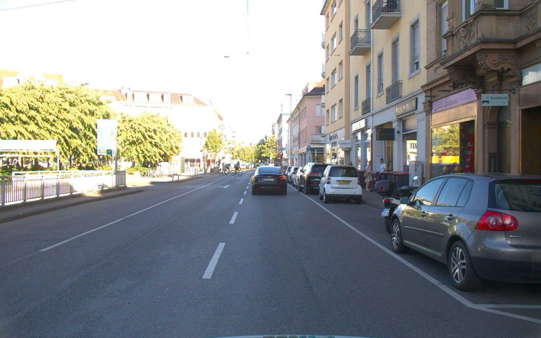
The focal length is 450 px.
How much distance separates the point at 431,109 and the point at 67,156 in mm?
33100

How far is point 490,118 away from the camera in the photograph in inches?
550

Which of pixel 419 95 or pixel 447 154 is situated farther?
pixel 419 95

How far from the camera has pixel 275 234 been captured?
10.2 m

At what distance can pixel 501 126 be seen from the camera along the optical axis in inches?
547

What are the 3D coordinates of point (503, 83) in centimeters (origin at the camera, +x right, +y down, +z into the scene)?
(659, -226, 1311)

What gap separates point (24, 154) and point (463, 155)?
28.6m

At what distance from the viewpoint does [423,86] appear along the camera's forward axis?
18.8 meters

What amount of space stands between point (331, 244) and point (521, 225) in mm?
4117

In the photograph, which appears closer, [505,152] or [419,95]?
[505,152]

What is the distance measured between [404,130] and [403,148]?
2.83ft

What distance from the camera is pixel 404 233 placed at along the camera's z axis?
8227 millimetres

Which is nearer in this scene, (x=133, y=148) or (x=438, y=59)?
(x=438, y=59)

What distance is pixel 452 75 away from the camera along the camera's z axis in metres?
14.2

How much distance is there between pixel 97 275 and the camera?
245 inches

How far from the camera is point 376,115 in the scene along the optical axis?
27.6 m

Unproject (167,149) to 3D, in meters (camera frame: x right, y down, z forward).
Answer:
(-12.72, -1.83, 53.82)

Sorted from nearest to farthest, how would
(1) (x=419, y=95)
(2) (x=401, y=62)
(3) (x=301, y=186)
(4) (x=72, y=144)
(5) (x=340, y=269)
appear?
(5) (x=340, y=269) < (1) (x=419, y=95) < (2) (x=401, y=62) < (3) (x=301, y=186) < (4) (x=72, y=144)

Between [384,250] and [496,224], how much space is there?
3244 millimetres

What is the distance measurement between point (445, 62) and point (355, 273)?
1006 cm

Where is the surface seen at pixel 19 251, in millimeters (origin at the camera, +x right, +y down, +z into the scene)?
(-4574, 1458, 8148)

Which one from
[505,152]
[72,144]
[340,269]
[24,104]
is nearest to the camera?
[340,269]

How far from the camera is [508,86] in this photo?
1284cm
